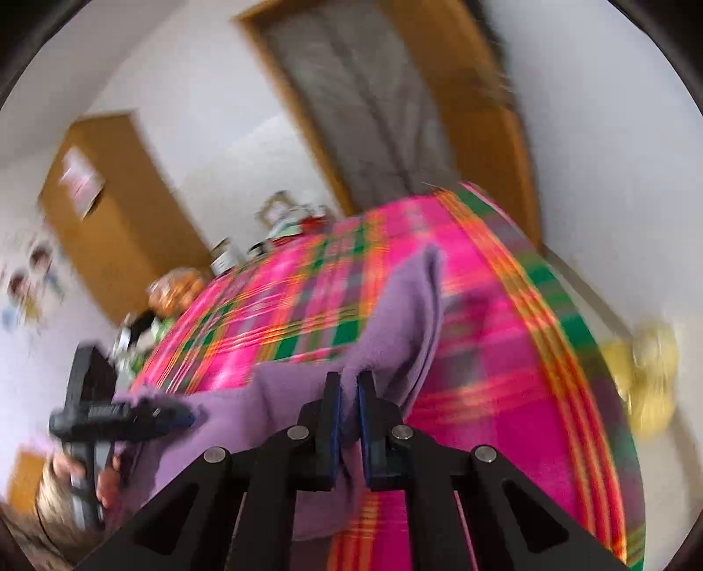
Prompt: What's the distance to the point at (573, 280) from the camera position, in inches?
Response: 35.4 inches

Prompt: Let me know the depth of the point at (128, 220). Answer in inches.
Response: 41.1 inches

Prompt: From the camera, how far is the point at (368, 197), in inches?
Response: 69.1 inches

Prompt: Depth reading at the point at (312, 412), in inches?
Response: 4.0 inches

